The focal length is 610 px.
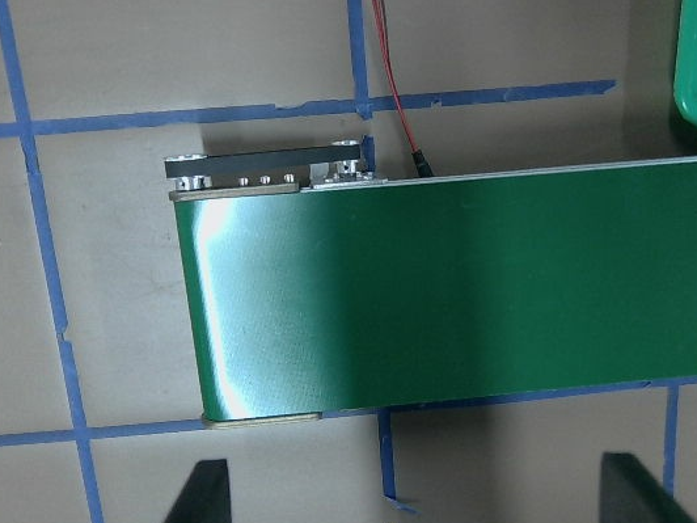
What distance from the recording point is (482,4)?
1.376 ft

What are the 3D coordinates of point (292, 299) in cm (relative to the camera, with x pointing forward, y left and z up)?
(39.1, 3.6, -2.4)

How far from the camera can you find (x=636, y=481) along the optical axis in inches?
5.01

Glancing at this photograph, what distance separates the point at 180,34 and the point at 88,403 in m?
0.287

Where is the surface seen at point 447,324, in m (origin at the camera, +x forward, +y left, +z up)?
(0.399, -0.065, -0.041)

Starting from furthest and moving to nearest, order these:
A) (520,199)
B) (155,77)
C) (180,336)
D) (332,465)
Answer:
(332,465), (180,336), (155,77), (520,199)

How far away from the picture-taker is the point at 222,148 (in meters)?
0.438

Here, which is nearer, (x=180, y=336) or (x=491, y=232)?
(x=491, y=232)

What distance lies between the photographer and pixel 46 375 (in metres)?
0.474

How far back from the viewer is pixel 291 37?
0.421 m

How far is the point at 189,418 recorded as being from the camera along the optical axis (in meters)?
0.487

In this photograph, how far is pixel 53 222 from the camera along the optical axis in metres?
0.446

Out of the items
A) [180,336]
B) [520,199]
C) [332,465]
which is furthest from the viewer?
[332,465]

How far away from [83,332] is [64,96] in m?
0.174

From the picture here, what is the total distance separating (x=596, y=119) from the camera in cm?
44.1

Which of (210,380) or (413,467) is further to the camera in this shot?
(413,467)

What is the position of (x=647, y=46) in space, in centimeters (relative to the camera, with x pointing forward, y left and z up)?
(43.0, -21.6, 15.5)

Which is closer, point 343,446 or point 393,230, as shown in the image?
point 393,230

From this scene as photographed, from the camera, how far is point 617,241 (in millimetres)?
390

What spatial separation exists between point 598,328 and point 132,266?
0.334m

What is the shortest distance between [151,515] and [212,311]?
0.736 feet

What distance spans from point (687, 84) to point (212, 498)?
1.383ft

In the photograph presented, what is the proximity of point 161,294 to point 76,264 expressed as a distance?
0.213 feet
